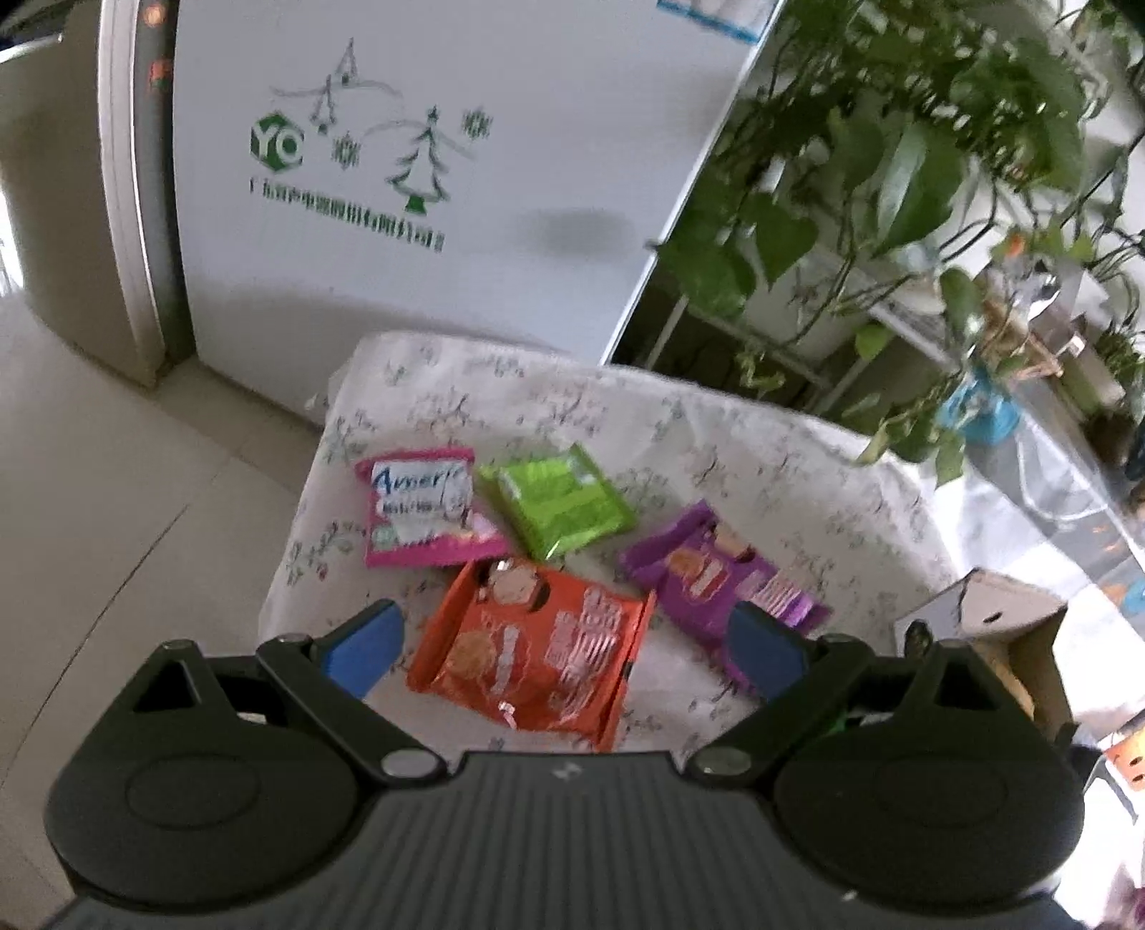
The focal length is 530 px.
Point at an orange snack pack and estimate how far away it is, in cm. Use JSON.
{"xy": [527, 644], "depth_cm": 22.9}
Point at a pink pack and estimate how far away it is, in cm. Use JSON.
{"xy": [423, 518], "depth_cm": 26.1}
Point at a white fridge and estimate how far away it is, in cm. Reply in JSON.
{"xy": [447, 166], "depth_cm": 32.7}
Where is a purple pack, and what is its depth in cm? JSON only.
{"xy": [698, 566], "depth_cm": 29.5}
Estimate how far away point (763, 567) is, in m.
0.303
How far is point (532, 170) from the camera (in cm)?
31.6
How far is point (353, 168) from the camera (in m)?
0.343
